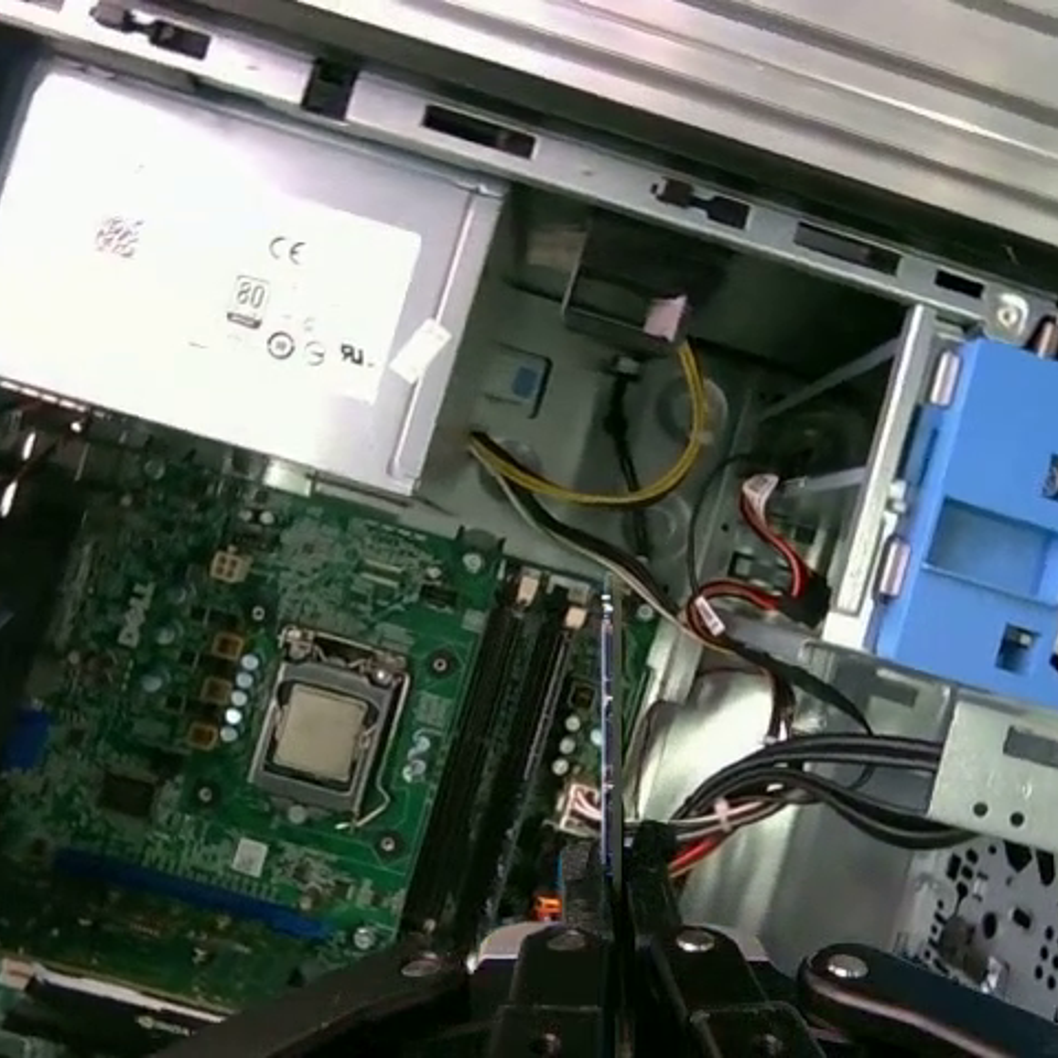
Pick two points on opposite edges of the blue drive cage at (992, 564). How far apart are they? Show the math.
True size ≈ 8.0 cm
Edges: (964, 684), (1042, 360)
Size in pixels = sqrt((1042 - 964)^2 + (684 - 360)^2) = 333 px
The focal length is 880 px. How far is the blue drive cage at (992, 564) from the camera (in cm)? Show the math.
Distance from the camera = focal length * true size / size in pixels = 880 * 8.0 / 333 = 21.1 cm
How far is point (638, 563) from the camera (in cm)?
35.2
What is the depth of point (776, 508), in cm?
31.4
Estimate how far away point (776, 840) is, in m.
0.38
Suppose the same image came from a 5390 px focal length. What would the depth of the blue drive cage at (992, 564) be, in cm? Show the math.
Distance from the camera = focal length * true size / size in pixels = 5390 * 8.0 / 333 = 129.5 cm
